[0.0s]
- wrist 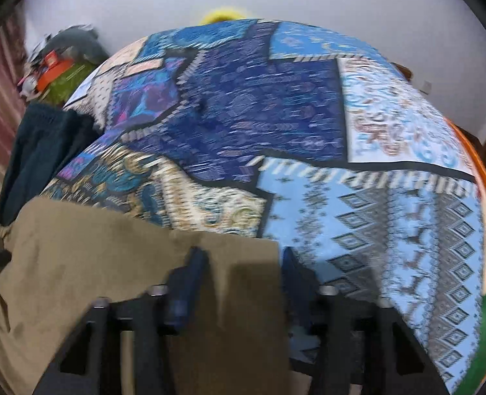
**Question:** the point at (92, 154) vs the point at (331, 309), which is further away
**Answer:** The point at (92, 154), I'd say.

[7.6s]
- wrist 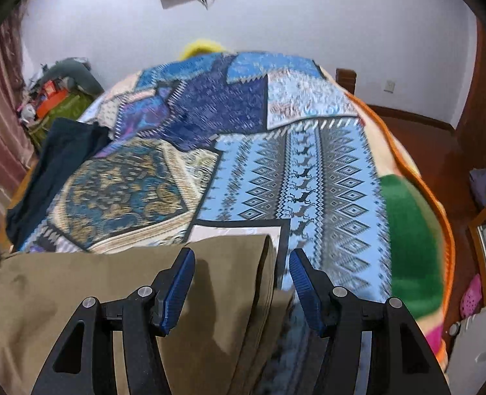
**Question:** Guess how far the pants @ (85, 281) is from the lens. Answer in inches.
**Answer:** Somewhere near 5.1 inches.

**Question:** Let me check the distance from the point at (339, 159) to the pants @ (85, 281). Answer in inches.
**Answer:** 10.7 inches

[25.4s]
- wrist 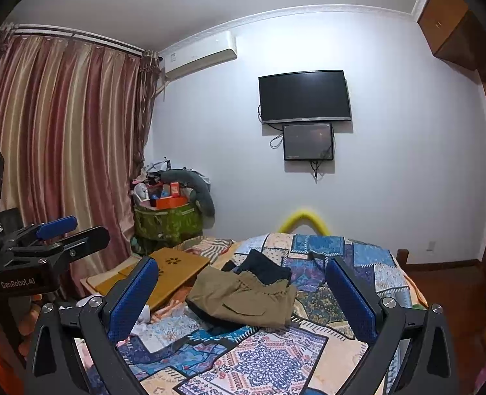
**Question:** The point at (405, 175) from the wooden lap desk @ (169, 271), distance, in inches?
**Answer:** About 69.6 inches apart.

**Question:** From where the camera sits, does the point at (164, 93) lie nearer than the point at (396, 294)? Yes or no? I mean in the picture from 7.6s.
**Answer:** no

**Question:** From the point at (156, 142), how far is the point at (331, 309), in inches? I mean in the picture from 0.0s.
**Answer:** It's about 6.9 inches.

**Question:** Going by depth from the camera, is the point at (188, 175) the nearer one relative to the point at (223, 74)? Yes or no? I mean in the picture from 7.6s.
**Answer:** yes

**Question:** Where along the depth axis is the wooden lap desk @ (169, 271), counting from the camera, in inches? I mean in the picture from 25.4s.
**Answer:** Around 33.1 inches.

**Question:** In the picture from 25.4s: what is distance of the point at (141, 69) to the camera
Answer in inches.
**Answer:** Roughly 68.3 inches.

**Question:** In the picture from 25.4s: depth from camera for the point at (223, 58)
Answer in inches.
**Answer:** The depth is 63.4 inches.

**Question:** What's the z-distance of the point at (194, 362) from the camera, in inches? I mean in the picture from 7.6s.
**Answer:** Roughly 3.3 inches from the viewpoint.

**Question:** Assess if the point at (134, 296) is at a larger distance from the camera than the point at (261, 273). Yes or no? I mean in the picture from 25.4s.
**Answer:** no

